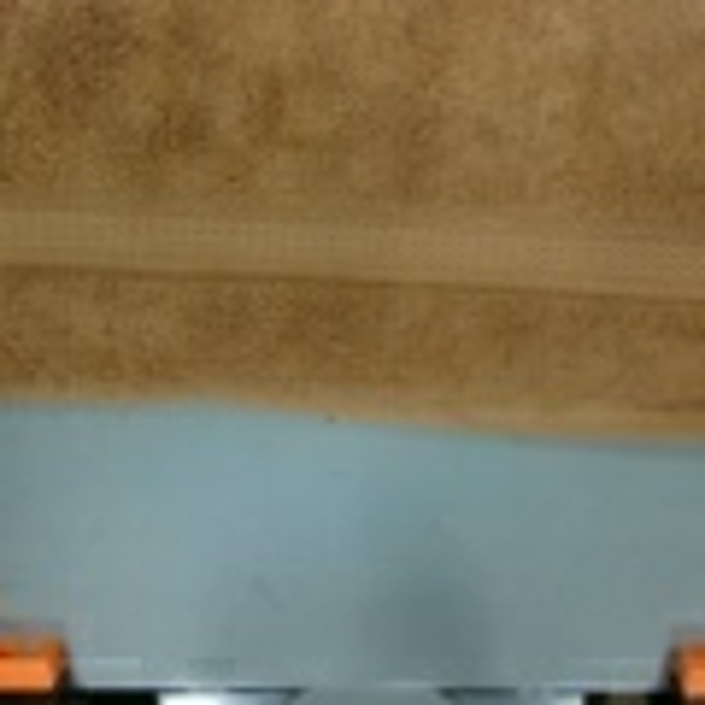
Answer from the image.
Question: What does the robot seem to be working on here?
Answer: It seems to be handling a piece of cloth laid on a flat surface, perhaps to fold or move it.

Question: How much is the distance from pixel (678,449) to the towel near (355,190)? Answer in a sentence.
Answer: Between pixel (678,449) and the towel near (355,190), the distance is 156 millimeters.

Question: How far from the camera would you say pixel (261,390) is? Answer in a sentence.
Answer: From the lens, pixel (261,390) is about 330 millimeters away.

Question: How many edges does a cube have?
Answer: A cube has 12 edges.

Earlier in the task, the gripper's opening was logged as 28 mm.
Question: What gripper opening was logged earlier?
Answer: The gripper opening was logged as 28 mm.

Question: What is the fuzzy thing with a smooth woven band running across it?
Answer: A towel

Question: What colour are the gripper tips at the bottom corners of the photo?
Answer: The gripper tips are orange.

